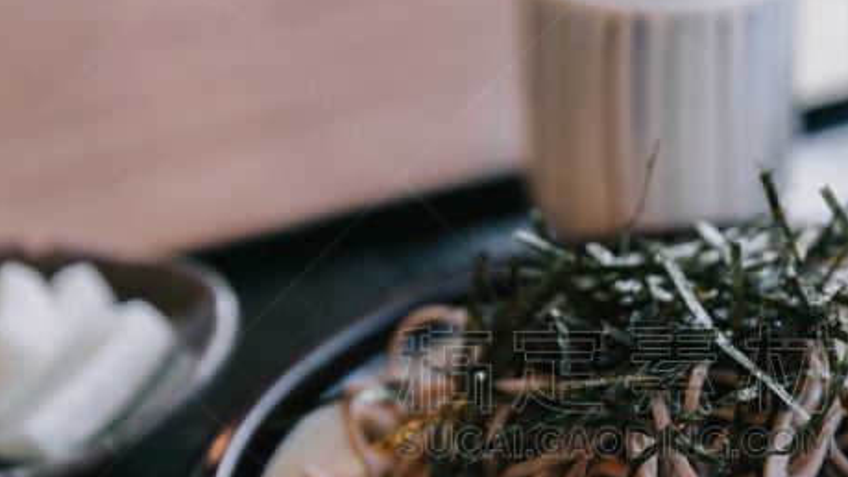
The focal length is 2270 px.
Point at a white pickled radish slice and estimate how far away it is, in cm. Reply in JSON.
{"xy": [89, 385], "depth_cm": 51.5}
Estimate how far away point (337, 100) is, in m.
0.688
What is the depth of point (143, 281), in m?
0.552
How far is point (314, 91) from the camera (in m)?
0.695
